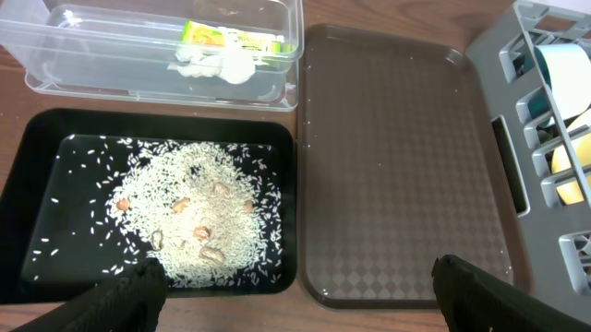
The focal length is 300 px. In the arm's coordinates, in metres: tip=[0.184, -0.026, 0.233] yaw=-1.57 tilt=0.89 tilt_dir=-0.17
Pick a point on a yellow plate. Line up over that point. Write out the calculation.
Yellow plate: pixel (569, 190)
Spot straight below the gripper: (248, 290)
Offset right in the picture ≈ 0.355 m
Offset up in the picture ≈ 0.108 m
Picture right, in the arm's axes = (cos(yaw), sin(yaw)) = (cos(-1.57), sin(-1.57)) = (0.001, -1.000)
Picture up, in the arm's axes = (-sin(yaw), cos(yaw)) = (1.000, 0.001)
Move = offset right · picture right + offset up · picture up = 0.355 · (0.001, -1.000) + 0.108 · (1.000, 0.001) = (0.108, -0.355) m
Target = tip + move = (0.184, -0.026) + (0.108, -0.355) = (0.292, -0.381) m
Length of the move = √(0.108² + (-0.355)²) = 0.371 m
Lined up to begin with (within 0.02 m)? 0.371 ≥ 0.02, so no
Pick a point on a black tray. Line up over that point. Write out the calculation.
Black tray: pixel (56, 124)
Spot straight below the gripper: (248, 290)
Offset right in the picture ≈ -0.218 m
Offset up in the picture ≈ 0.163 m
Picture right, in the arm's axes = (cos(yaw), sin(yaw)) = (cos(-1.57), sin(-1.57)) = (0.001, -1.000)
Picture up, in the arm's axes = (-sin(yaw), cos(yaw)) = (1.000, 0.001)
Move = offset right · picture right + offset up · picture up = -0.218 · (0.001, -1.000) + 0.163 · (1.000, 0.001) = (0.163, 0.218) m
Target = tip + move = (0.184, -0.026) + (0.163, 0.218) = (0.347, 0.192) m
Length of the move = √(0.163² + 0.218²) = 0.272 m
Lined up to begin with (within 0.02 m)? 0.272 ≥ 0.02, so no
